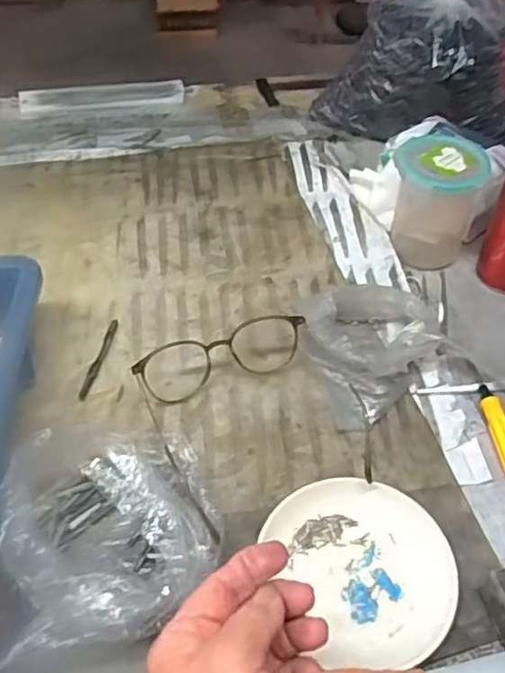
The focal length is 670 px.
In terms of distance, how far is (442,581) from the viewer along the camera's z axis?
40.7 cm

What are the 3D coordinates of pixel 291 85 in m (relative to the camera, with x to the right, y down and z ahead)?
(0.050, -0.324, 0.847)

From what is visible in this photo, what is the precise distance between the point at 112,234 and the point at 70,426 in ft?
0.74

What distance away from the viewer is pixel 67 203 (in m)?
0.67

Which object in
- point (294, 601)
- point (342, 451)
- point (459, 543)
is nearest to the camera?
point (294, 601)

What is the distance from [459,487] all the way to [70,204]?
1.492 feet

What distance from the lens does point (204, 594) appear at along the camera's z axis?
0.31 meters

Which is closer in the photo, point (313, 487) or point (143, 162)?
point (313, 487)

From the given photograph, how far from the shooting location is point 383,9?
0.70 metres

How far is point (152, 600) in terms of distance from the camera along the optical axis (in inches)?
14.30

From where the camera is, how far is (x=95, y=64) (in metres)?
2.44

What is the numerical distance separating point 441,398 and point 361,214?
0.23 m

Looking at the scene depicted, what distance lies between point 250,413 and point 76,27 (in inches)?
90.24

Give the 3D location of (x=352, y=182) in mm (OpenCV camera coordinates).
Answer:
(104, -160, 683)

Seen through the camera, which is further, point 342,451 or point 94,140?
point 94,140

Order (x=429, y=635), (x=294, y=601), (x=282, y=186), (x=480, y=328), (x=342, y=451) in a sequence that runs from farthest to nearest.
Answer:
(x=282, y=186), (x=480, y=328), (x=342, y=451), (x=429, y=635), (x=294, y=601)

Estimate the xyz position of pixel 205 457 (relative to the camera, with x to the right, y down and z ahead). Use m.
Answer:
(-0.033, 0.087, 0.485)

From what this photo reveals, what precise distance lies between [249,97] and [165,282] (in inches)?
13.91

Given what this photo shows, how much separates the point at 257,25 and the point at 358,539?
2.37 meters

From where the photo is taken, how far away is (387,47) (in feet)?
2.27

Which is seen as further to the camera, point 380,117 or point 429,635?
point 380,117

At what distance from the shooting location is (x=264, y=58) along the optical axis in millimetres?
2455

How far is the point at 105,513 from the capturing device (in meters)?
0.44
